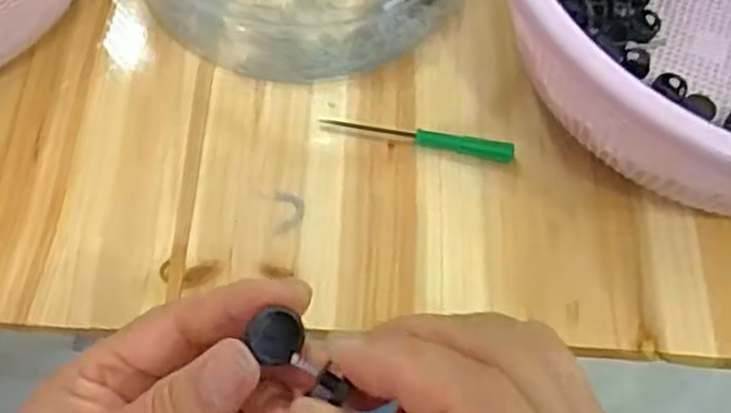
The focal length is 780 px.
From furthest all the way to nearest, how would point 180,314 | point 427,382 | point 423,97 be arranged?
point 423,97 > point 180,314 > point 427,382

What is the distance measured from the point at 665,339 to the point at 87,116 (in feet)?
0.993

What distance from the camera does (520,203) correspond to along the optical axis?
0.389 metres

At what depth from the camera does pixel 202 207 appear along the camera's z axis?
379mm

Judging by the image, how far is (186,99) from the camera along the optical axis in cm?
40.5

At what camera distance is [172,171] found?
0.388 meters

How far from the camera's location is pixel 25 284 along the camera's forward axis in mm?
356

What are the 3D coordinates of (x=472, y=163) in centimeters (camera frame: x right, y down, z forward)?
(5.4, -2.2, 39.6)

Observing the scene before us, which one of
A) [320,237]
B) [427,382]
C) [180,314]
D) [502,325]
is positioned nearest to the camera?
[427,382]

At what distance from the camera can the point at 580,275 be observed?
37.6cm

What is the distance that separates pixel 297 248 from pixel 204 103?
96 mm

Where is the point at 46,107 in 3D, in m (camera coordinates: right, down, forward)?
(-0.166, -0.051, 0.400)

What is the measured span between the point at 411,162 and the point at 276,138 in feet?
0.229

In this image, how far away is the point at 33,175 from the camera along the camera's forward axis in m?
0.381

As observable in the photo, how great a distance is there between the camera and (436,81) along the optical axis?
0.421 metres

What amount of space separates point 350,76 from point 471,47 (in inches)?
2.79

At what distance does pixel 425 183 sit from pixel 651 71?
0.137 metres

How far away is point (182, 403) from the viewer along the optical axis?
22.0 cm

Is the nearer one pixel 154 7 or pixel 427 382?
pixel 427 382

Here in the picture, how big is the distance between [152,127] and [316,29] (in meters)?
0.102

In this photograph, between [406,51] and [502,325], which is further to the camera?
[406,51]

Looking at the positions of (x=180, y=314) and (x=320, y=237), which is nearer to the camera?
(x=180, y=314)

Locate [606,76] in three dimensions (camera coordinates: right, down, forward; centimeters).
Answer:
(9.4, -5.1, 30.8)
